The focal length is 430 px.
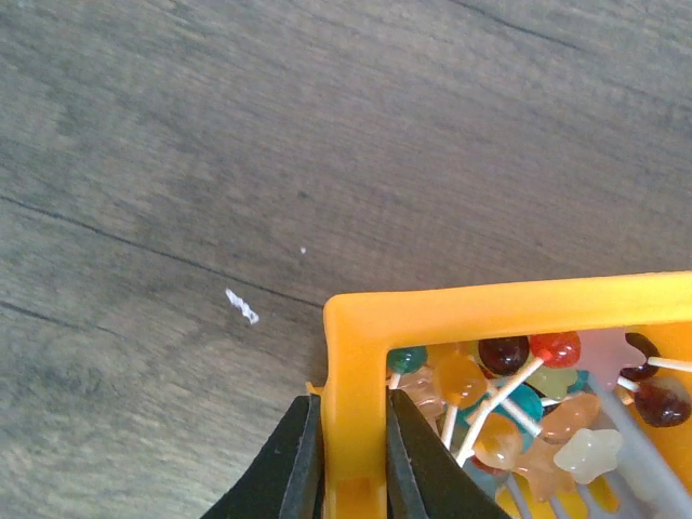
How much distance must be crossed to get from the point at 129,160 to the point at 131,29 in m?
0.049

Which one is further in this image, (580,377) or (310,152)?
(310,152)

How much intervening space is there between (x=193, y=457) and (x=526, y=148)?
0.557 feet

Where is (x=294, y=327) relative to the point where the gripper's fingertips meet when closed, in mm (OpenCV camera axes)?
(-20, -12, 55)

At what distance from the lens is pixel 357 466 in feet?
0.235

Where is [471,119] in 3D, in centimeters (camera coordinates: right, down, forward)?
(4.9, -5.8, 16.9)

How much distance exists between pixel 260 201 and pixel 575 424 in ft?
0.422

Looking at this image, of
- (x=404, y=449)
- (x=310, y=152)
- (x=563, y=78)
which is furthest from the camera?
(x=563, y=78)

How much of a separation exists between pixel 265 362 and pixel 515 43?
0.536ft

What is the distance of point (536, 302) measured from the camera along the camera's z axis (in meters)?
0.077

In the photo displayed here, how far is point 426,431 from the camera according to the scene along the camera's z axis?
0.070 meters

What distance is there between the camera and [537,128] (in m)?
0.174

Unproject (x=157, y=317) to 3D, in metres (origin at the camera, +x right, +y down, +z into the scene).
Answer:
(-0.065, 0.018, 0.143)

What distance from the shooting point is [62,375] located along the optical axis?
0.136 m

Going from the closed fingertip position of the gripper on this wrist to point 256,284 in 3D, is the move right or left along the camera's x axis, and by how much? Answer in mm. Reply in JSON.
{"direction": "left", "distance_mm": 34}

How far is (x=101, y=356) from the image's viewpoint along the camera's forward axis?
0.456 feet

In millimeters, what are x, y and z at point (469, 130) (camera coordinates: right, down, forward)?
(48, -53, 169)

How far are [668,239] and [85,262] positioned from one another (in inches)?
8.95

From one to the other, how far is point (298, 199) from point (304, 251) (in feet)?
0.063

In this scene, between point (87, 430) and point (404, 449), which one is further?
point (87, 430)

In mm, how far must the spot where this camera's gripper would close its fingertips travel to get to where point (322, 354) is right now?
56

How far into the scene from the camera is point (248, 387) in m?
0.145

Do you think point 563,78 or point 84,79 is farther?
point 563,78

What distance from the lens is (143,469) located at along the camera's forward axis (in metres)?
0.137

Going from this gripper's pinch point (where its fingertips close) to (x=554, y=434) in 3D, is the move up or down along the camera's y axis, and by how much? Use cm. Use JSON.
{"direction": "down", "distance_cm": 2.0}

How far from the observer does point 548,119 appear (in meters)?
0.175

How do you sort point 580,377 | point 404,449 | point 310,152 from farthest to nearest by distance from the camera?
1. point 310,152
2. point 580,377
3. point 404,449
